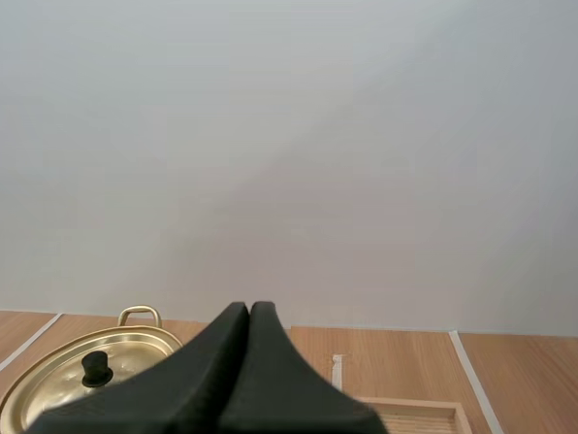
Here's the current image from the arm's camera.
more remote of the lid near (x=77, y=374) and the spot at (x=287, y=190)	The spot at (x=287, y=190)
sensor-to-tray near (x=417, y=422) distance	15.1 inches
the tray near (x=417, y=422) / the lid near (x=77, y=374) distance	13.8 inches
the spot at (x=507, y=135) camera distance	16.8 inches
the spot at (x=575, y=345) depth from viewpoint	19.4 inches
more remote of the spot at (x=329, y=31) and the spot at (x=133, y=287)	The spot at (x=133, y=287)
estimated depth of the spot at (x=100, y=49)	17.6 inches
